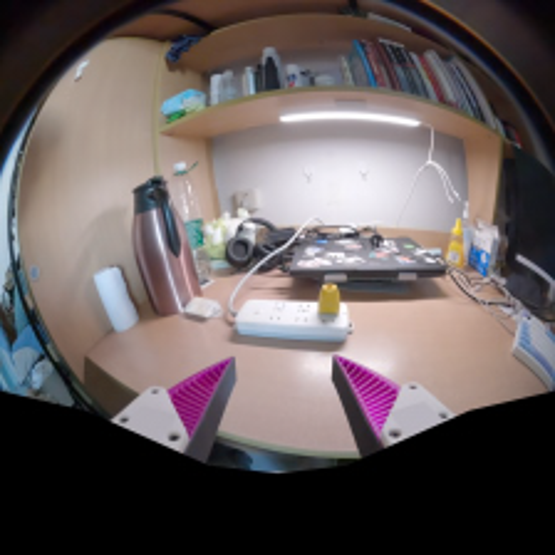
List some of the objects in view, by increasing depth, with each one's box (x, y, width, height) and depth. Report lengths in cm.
- yellow plug adapter: [320, 282, 19, 33], 31.4 cm
- white power strip: [235, 300, 117, 42], 33.9 cm
- white cylinder: [94, 268, 45, 64], 34.0 cm
- rose gold thermos: [131, 176, 70, 139], 37.2 cm
- yellow bottle: [446, 218, 17, 50], 45.8 cm
- black laptop with stickers: [290, 238, 156, 44], 46.4 cm
- clear plastic bottle: [171, 161, 40, 124], 49.2 cm
- black headphones: [225, 218, 70, 55], 60.3 cm

